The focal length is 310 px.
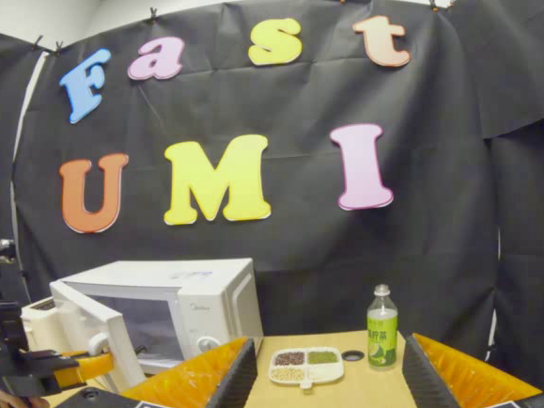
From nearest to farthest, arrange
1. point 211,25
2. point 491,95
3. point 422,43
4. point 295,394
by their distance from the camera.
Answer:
point 295,394 → point 491,95 → point 422,43 → point 211,25

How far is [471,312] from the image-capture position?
750 mm

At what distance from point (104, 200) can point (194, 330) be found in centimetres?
69.6

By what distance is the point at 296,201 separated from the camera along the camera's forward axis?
2.976 feet

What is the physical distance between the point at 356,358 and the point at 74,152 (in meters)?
1.16

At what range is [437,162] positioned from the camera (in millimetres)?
825

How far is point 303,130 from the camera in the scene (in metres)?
0.93

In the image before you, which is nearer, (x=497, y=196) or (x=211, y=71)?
(x=497, y=196)

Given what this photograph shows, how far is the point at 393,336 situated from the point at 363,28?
1.14m

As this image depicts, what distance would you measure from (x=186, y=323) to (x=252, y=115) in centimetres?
75.8

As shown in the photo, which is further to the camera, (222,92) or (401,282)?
(222,92)

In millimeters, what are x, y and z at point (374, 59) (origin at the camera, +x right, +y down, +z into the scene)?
(331, -581, 893)

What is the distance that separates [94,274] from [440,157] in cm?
105.8

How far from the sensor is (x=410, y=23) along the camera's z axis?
0.88 metres

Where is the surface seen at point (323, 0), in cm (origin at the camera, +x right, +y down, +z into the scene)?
(16.3, -97.0, 96.3)

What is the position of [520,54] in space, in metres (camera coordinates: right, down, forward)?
(0.663, -0.509, 0.521)

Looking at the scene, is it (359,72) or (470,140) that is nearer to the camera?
(470,140)

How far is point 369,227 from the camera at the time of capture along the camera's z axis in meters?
0.86

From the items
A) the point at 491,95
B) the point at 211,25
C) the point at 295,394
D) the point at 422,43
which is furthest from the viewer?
the point at 211,25

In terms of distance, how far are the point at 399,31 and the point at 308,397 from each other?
1298 mm

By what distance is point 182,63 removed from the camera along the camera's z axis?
1001 millimetres

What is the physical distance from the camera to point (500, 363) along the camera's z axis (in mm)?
619

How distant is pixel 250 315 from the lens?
663 millimetres
